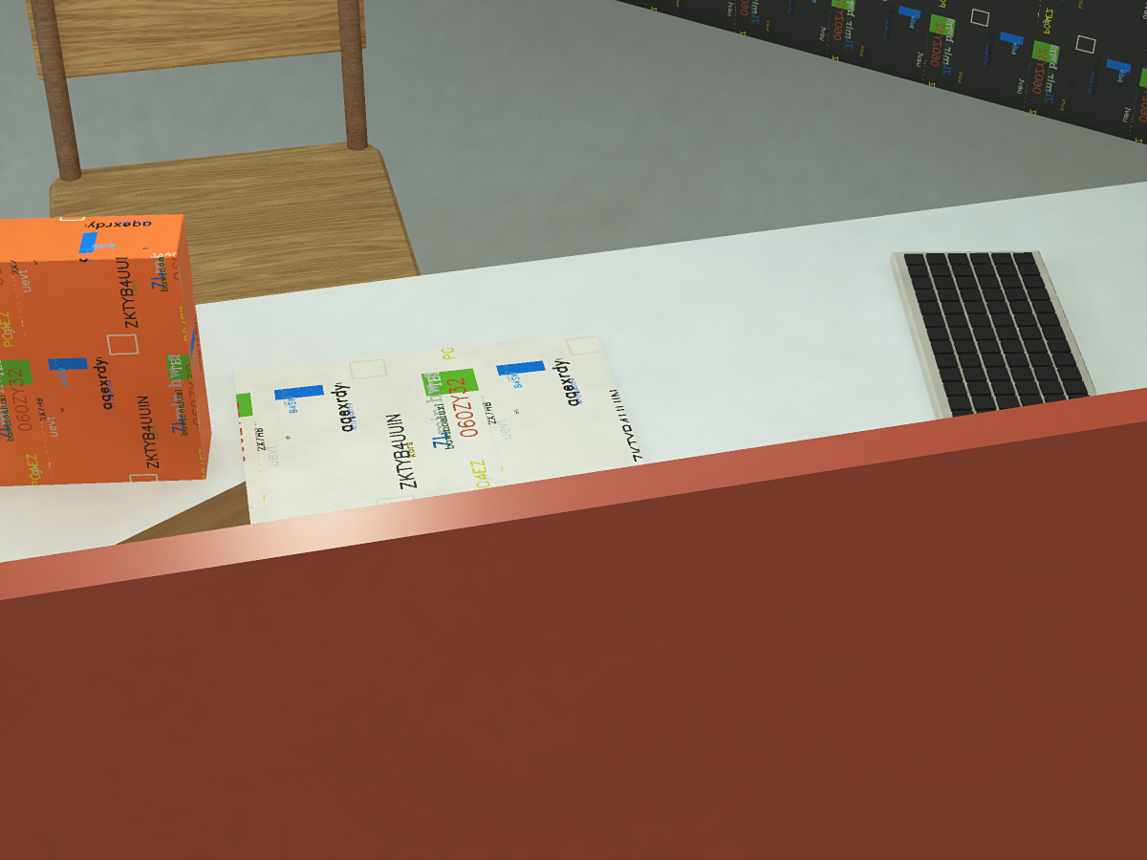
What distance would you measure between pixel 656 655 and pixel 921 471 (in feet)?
0.408

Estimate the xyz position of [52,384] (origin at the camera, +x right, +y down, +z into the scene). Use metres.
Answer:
(-0.374, -0.033, 1.434)

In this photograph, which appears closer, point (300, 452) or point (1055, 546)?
point (1055, 546)

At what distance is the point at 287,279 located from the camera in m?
2.436

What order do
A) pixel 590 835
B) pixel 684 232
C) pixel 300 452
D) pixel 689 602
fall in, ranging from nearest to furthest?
pixel 689 602
pixel 590 835
pixel 300 452
pixel 684 232

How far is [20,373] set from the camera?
142.6 cm

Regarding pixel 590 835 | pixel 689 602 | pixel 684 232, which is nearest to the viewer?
pixel 689 602

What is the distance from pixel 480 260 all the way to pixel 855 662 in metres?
2.567

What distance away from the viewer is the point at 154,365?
1.430 m

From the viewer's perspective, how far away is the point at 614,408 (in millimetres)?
1566

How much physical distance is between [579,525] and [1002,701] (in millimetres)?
229

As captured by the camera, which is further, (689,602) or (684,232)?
(684,232)

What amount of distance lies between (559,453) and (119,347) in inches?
13.25

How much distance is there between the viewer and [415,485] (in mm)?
1487

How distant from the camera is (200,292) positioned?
2.410 m

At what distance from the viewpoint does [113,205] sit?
8.435 feet

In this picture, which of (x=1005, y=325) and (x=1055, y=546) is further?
(x=1005, y=325)

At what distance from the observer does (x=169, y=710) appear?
72.9 centimetres

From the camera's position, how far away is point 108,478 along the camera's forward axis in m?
1.489

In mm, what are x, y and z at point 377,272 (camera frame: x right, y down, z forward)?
(-241, -193, 2449)

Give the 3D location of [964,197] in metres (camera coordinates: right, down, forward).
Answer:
(0.688, -0.409, 3.508)

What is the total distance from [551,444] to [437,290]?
24.1cm

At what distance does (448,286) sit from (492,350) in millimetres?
108
